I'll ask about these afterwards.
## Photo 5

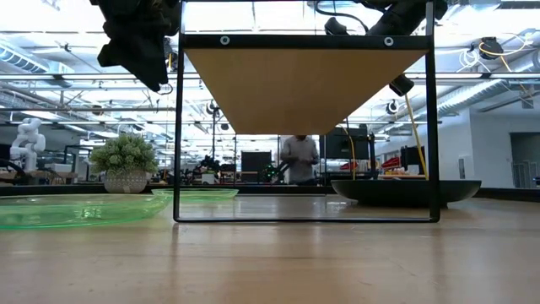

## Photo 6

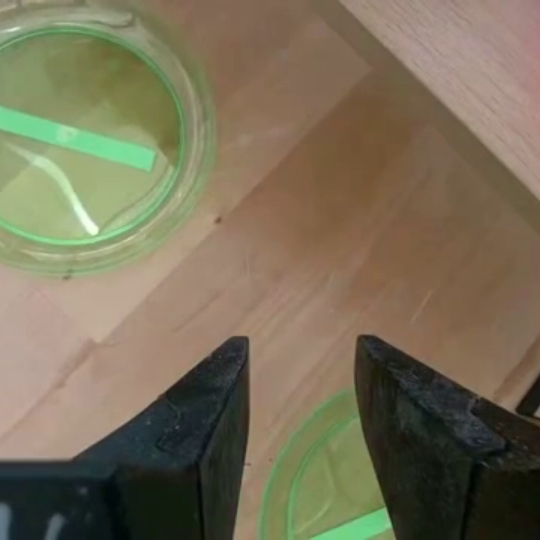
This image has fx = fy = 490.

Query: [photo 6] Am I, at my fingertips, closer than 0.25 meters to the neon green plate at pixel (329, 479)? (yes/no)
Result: Yes.
